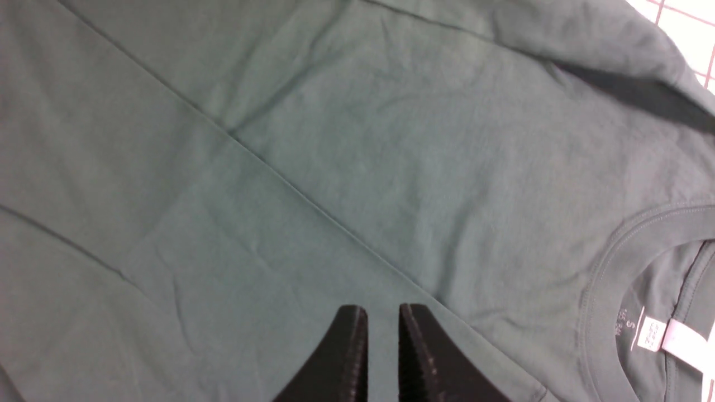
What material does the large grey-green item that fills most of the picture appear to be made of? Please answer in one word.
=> Fabric
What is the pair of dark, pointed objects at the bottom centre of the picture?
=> They are the two dark fingers of a gripper.
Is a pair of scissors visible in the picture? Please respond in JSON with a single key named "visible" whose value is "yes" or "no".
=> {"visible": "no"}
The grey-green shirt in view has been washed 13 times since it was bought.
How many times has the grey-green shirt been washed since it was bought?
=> The shirt has been washed 13 times.
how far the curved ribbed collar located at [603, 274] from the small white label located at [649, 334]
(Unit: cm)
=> 5.0 centimetres
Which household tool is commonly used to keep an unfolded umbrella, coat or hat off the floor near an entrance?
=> A coat stand
